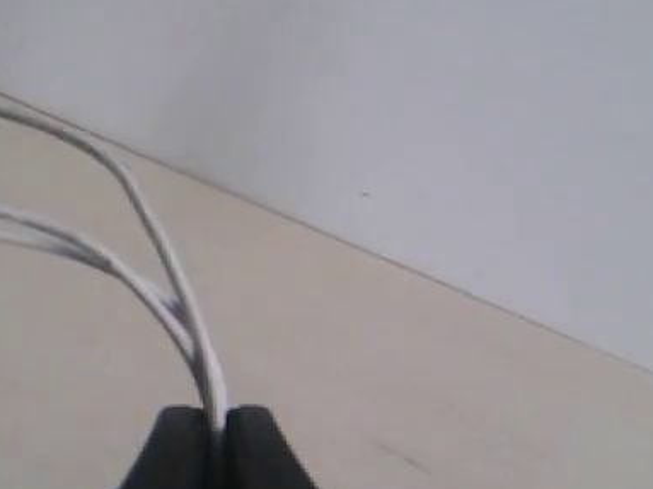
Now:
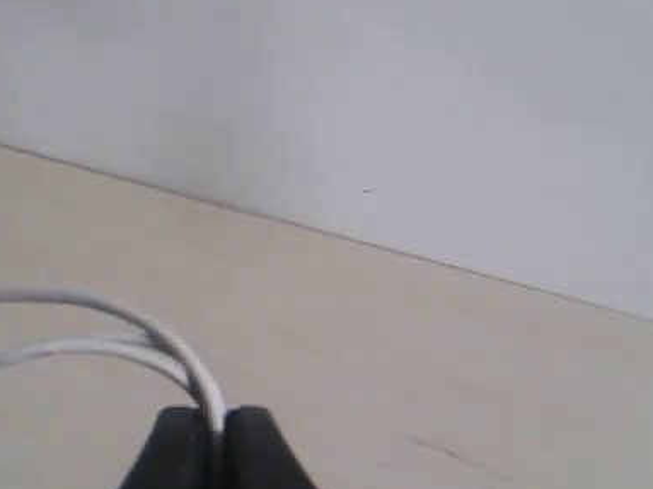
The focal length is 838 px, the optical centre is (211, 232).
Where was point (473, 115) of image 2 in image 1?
[493, 134]
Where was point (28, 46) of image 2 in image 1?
out of view
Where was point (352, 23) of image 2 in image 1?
[387, 21]
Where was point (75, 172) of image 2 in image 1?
[74, 132]
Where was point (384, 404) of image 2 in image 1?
[360, 413]
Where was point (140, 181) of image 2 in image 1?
[140, 151]
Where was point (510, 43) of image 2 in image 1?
[545, 67]
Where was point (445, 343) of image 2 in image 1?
[428, 360]
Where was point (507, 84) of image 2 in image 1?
[534, 108]
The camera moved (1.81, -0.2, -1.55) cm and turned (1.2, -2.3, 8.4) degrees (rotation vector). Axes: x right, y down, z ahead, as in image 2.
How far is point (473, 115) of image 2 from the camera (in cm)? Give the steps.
In image 1: (493, 134)
Lens distortion: small
With the camera's turn undone = (493, 134) rotated by (-1.2, 2.3, -8.4) degrees = (514, 107)
Disparity in x = 514 - 473 = 41 px
Pixels from centre = 514 - 211 = 303 px
Depth = (focal length * move right - pixels from centre * move ahead) / disparity = (838 * 1.81 - 303 * (-1.55)) / 41 = (1516.78 - (-469.65)) / 41 = 1986.43 / 41 = 48.4 cm
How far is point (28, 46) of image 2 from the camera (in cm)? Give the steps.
In image 1: out of view, so can't triangulate
Depth ~ 55.7 cm
